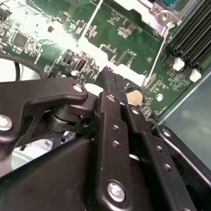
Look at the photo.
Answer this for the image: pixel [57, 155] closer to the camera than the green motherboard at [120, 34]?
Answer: yes
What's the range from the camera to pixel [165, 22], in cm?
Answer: 19.0 centimetres or so.
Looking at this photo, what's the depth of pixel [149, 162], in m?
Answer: 0.089 metres.
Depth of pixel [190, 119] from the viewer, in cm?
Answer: Depth: 20.9 centimetres.
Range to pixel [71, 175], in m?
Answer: Looks like 0.069 metres.
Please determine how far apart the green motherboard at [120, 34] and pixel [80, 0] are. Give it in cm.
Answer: Roughly 4.5 centimetres in a straight line.
